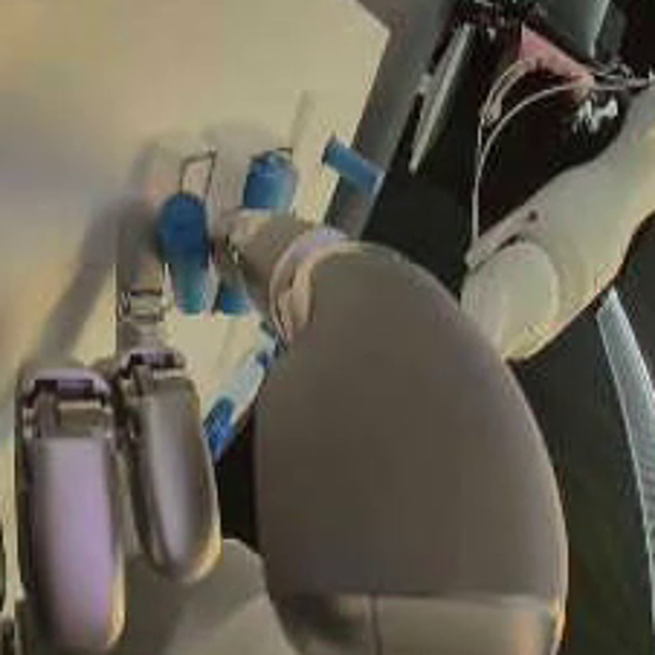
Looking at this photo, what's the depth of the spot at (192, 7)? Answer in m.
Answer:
0.099 metres.
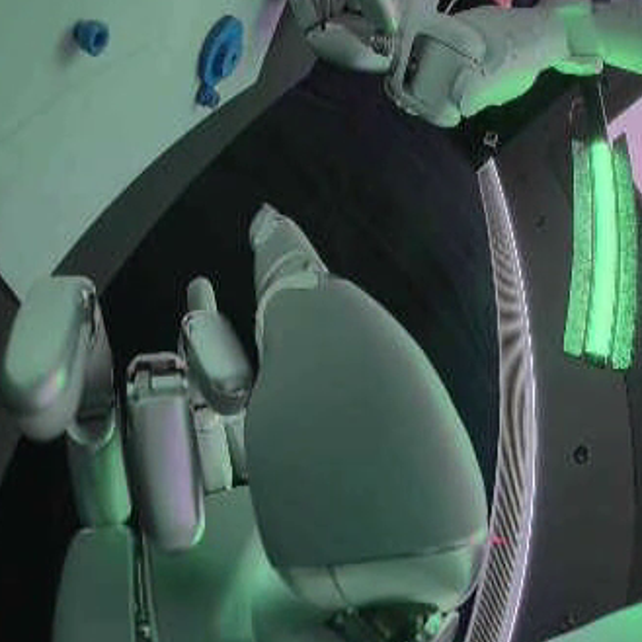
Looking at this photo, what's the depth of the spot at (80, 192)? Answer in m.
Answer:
0.128 metres.
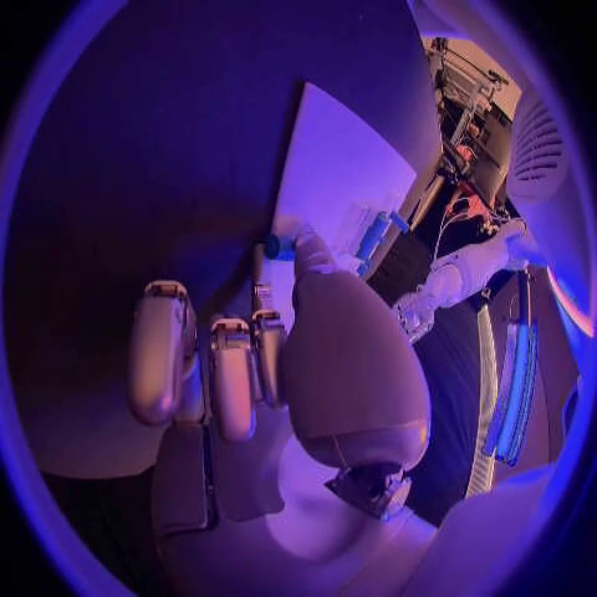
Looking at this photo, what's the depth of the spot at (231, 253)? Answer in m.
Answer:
0.109 metres.
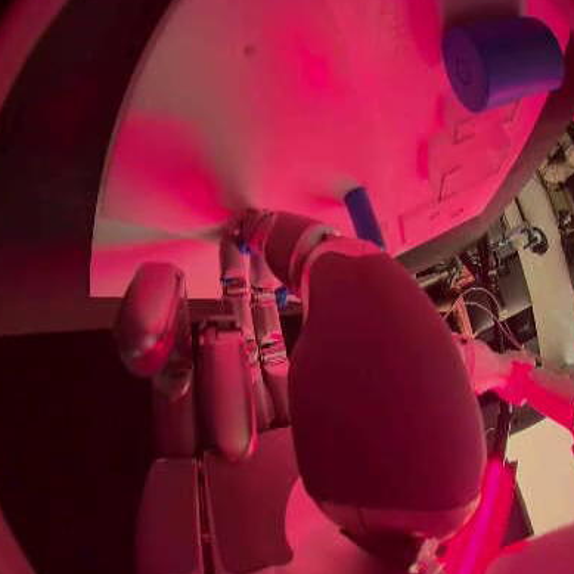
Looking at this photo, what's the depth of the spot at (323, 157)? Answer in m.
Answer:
0.102 metres.
